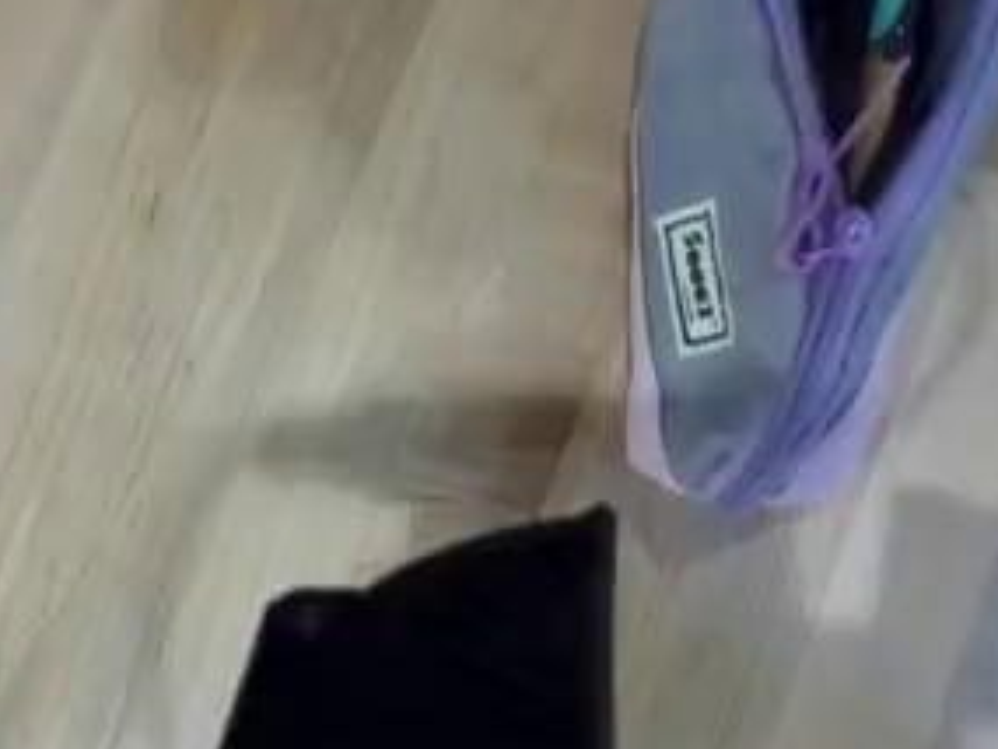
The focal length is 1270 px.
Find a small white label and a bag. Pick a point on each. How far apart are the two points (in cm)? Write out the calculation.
Small white label: at (688, 225), depth ≈ 34.3 cm
Bag: at (775, 267), depth ≈ 32.2 cm
Difference across the image ≈ 2.5 cm
Depth difference = 34.3 - 32.2 = 2.1 cm
Total distance = sqrt(difference across the image^2 + depth difference^2) = sqrt(2.5^2 + 2.1^2) = 3.3 cm
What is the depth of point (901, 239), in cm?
32.0
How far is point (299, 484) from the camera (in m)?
0.391
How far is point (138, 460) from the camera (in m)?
0.390
